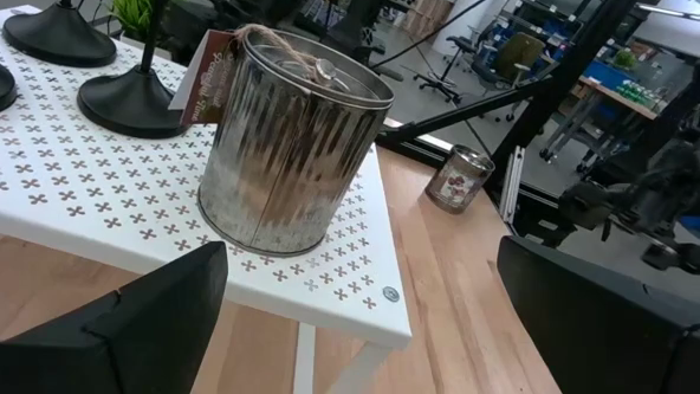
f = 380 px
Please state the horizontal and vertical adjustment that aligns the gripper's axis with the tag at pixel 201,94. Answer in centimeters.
7.1 to the left; 3.3 up
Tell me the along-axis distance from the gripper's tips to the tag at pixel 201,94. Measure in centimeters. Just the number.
9.5
